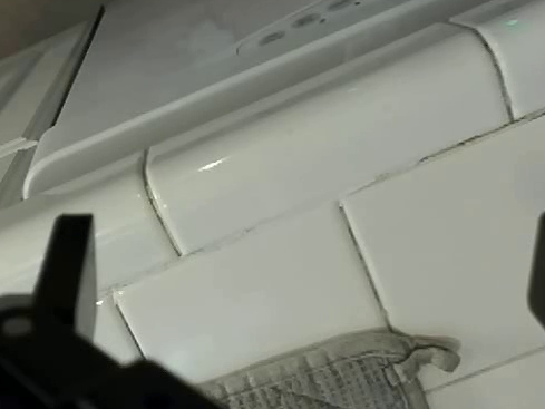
### Give an estimate of the distance between the tiled counter near (260, 281) and the surface at (532, 65).
150 millimetres

### The surface at (87, 378) nearer to the lens than the surface at (407, 68)? (yes/no)
yes

### Does the tiled counter near (260, 281) lie beyond 600 millimetres of the camera? (yes/no)
no

### By how much does the camera's distance to the surface at (52, 60) exceed its distance to the surface at (356, 218)?
499 millimetres

### Please report the distance between the lens and the surface at (532, 65).
357 millimetres

### I'd like the distance from the camera to the surface at (319, 366).
388 millimetres

### If I'm looking through this camera, how far away is the surface at (377, 245)?
380 millimetres

